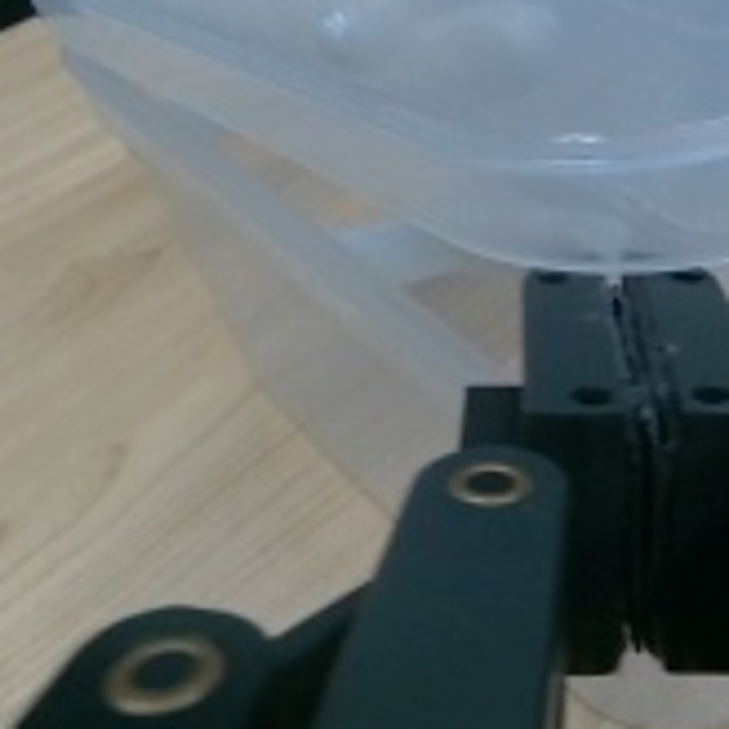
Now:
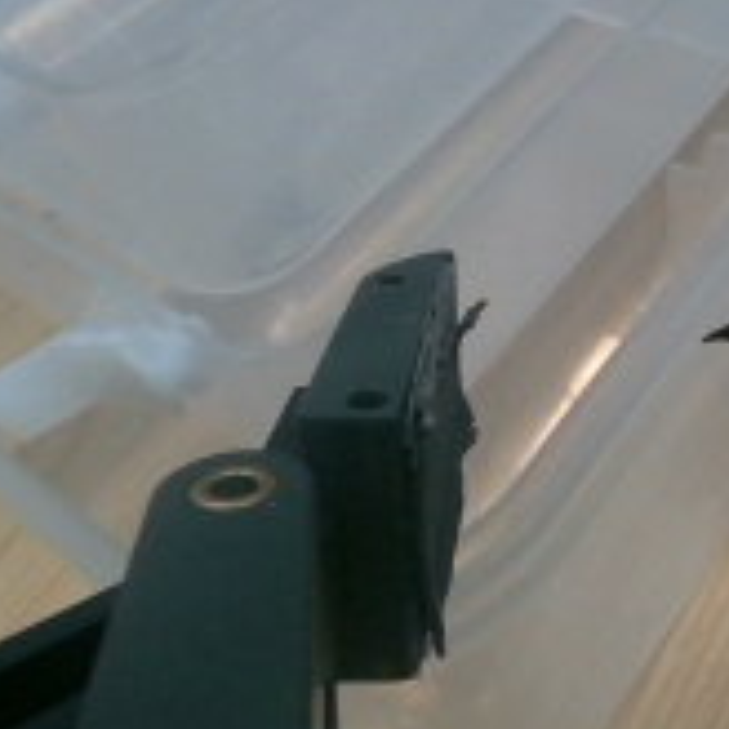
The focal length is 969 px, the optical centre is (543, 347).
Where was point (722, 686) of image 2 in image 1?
out of view
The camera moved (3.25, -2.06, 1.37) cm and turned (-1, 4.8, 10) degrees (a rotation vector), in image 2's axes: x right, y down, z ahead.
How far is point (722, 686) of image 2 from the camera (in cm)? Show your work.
Match in image 1: out of view, so can't triangulate
Depth ~ 19.2 cm
